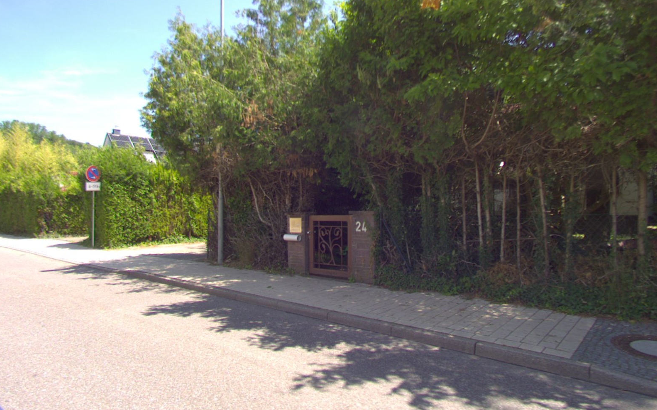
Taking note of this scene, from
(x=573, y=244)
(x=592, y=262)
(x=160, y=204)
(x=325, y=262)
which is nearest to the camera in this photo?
(x=592, y=262)

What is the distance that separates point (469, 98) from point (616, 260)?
2.78m

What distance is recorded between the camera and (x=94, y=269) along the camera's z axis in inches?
423

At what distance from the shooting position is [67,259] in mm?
12862

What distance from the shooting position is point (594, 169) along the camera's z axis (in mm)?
5701

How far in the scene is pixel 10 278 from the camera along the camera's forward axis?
938 cm

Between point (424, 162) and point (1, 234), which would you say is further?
point (1, 234)

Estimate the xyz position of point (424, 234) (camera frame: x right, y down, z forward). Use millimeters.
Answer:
(1810, 544, 7976)

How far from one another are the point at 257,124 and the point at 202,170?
238 cm

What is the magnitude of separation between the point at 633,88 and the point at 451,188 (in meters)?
2.90

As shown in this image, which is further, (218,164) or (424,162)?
(218,164)

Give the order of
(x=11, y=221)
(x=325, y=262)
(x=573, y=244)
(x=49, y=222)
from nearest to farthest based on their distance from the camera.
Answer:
(x=573, y=244), (x=325, y=262), (x=49, y=222), (x=11, y=221)

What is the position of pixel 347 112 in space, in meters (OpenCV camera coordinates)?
(0.32, -1.55, 7.22)

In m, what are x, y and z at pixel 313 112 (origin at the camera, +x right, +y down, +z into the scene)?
(-0.27, -1.61, 7.54)

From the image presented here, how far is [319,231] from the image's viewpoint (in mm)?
8422

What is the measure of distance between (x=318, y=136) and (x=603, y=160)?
14.7 feet

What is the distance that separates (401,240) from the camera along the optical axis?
24.4 feet

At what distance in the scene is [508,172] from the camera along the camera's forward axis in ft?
21.1

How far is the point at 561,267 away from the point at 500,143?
1.88 metres

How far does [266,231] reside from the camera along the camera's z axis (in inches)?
390

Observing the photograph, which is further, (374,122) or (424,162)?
(424,162)

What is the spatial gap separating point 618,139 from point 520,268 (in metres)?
2.20

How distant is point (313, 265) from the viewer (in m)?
8.57
